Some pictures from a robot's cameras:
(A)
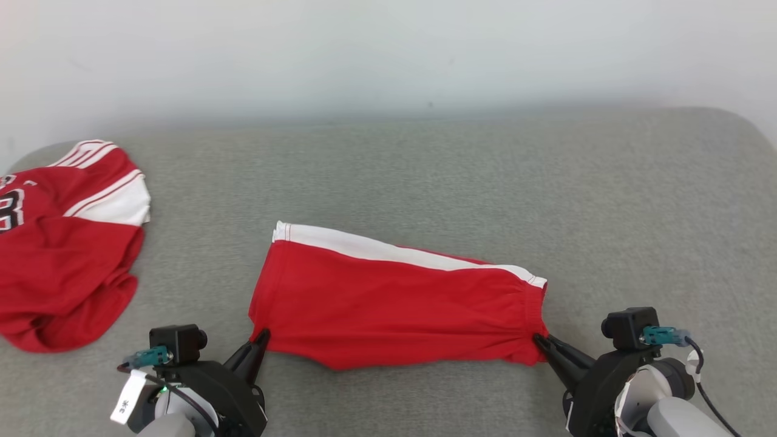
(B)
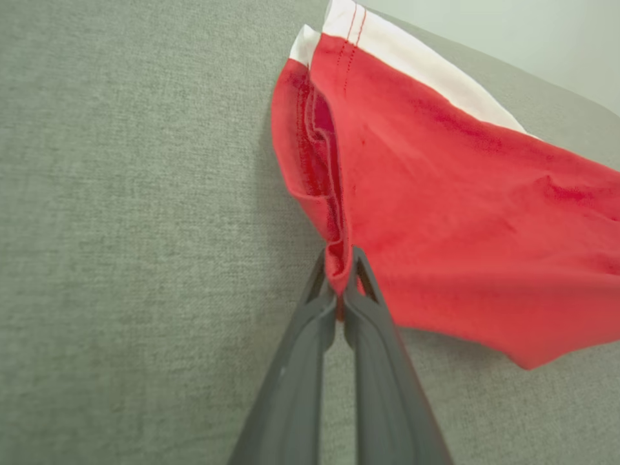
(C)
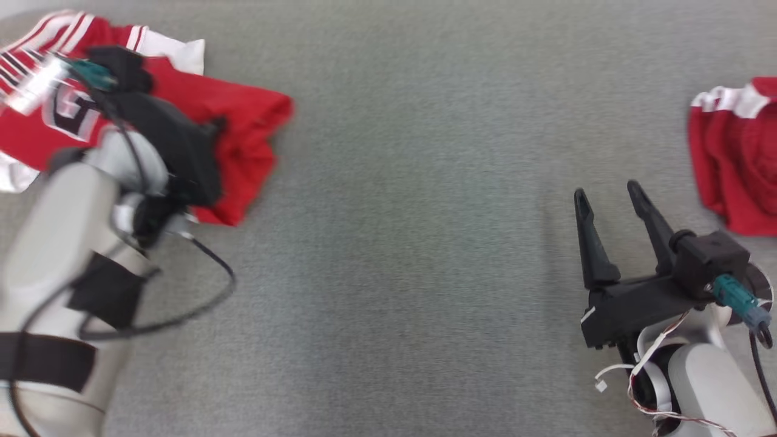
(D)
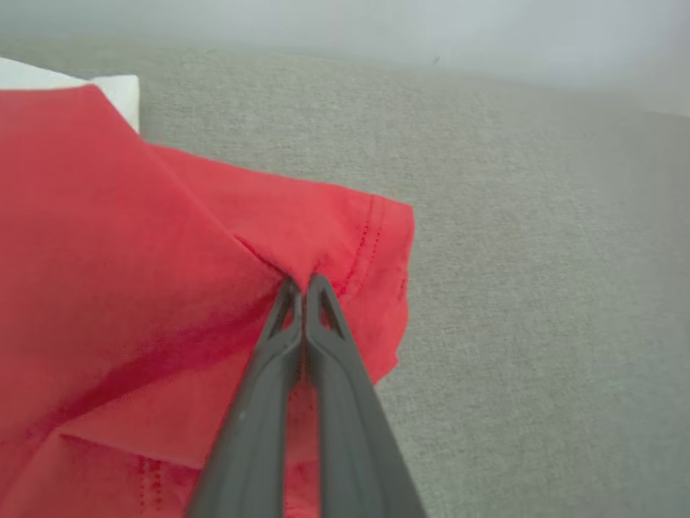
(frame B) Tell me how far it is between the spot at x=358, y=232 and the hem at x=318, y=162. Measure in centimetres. about 3.2 cm
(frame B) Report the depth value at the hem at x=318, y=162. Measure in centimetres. about 12.6 cm
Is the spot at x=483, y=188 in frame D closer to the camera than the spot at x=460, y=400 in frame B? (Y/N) N
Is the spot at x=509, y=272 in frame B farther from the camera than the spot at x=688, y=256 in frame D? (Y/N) N
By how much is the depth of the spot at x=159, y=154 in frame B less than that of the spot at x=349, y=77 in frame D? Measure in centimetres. 10.3 cm
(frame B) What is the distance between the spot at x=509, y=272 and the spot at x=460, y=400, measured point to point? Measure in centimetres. about 5.7 cm
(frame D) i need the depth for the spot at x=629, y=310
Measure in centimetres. about 22.2 cm
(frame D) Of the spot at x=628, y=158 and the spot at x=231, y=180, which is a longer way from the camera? the spot at x=628, y=158
